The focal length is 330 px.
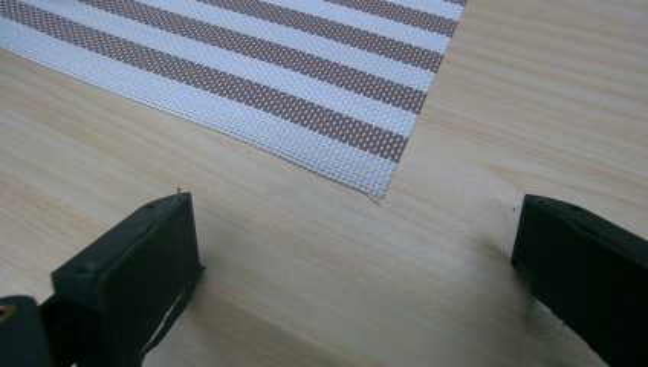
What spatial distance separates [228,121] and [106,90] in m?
0.05

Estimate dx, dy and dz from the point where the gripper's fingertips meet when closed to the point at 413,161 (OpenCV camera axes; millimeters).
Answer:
(22, -14, 1)

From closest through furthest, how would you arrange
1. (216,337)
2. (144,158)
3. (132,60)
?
(216,337)
(144,158)
(132,60)

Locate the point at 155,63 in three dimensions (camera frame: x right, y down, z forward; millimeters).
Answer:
(-69, -49, 135)

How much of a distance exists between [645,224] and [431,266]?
0.226 feet

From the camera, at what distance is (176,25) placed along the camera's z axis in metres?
0.15

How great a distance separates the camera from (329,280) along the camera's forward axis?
9.6 centimetres

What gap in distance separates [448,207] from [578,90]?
0.247ft

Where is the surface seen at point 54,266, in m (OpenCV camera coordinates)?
(-0.080, 0.025, 0.098)

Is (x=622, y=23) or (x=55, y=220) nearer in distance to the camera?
(x=55, y=220)

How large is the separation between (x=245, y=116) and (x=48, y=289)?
80 mm

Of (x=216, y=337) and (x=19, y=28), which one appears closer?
(x=216, y=337)

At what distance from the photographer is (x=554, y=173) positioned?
0.11 m

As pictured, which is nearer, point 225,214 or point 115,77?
point 225,214

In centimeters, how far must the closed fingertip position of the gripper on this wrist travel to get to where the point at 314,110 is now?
3.7

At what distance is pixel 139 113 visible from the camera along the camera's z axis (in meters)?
0.12

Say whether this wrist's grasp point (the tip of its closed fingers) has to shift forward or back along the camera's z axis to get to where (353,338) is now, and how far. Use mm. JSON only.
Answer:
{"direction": "back", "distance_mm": 24}

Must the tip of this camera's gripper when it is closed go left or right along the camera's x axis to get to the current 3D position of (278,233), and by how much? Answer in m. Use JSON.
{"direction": "left", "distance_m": 0.023}

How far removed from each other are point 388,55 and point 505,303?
9.9 cm

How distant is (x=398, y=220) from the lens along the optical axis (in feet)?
0.34

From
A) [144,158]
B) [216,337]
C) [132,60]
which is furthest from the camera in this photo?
[132,60]

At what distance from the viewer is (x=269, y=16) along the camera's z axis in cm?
14.8

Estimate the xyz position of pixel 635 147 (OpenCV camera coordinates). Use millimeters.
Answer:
(108, -12, 114)

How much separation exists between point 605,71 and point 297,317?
0.15 metres

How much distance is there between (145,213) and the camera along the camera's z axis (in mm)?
71

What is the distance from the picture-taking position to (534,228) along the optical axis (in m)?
0.08

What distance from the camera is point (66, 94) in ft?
0.42
